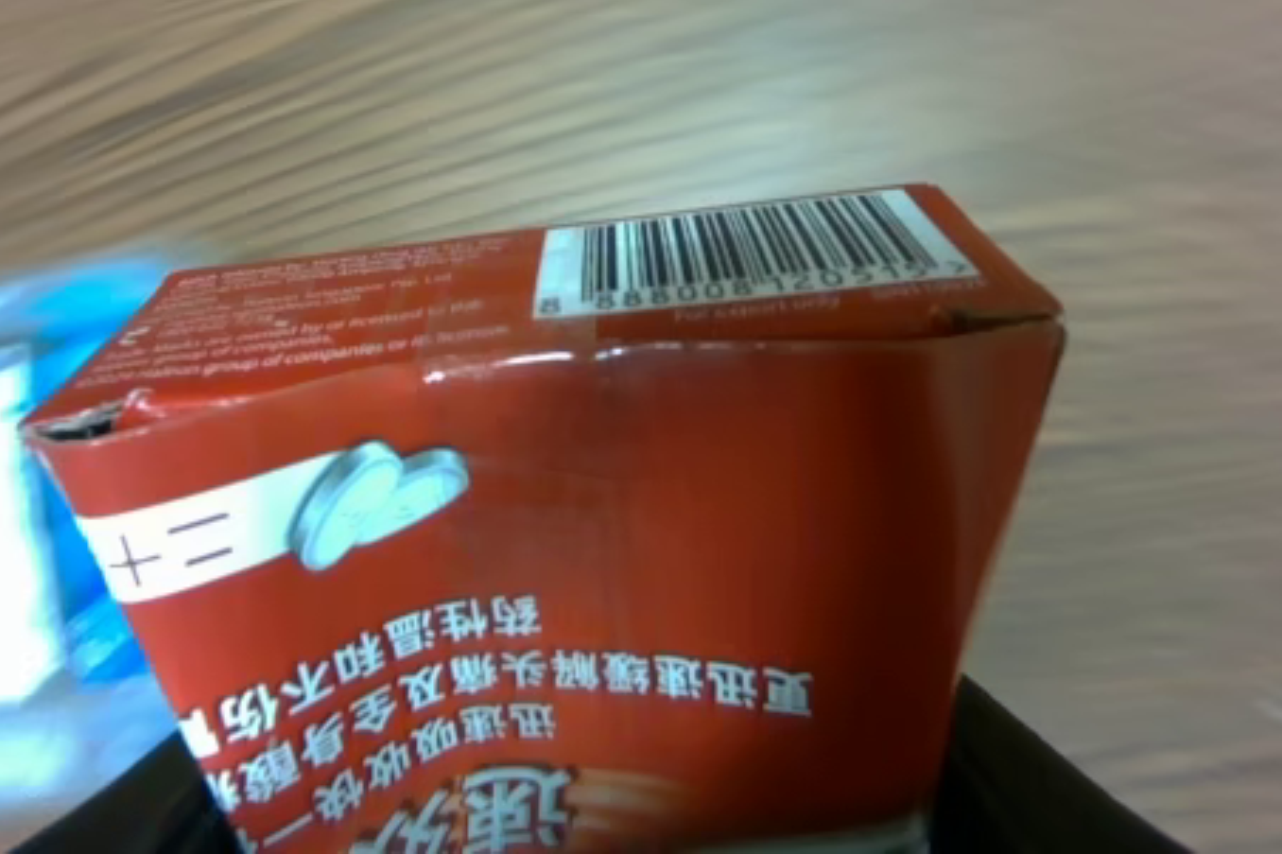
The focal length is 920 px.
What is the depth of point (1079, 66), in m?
0.279
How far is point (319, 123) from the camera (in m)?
0.326
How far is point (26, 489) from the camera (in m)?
0.297
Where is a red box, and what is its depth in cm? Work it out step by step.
Position in the image: (543, 495)
Edges: (116, 595), (1012, 492)
Size in the image = sqrt((1012 - 116)^2 + (595 - 492)^2) = 902 px
Real size: about 5.6 cm
Distance = focal length * real size / size in the image = 920 * 5.6 / 902 = 5.7 cm
